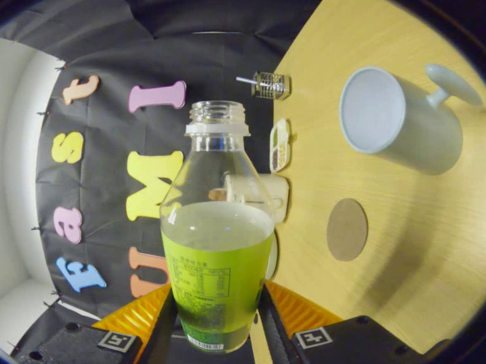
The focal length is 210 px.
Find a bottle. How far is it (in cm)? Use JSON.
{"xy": [216, 212], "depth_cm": 9.3}
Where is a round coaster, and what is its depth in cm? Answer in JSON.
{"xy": [346, 232], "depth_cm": 27.7}
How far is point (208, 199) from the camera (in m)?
0.09
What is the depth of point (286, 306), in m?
0.10
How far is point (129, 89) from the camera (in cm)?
78.5
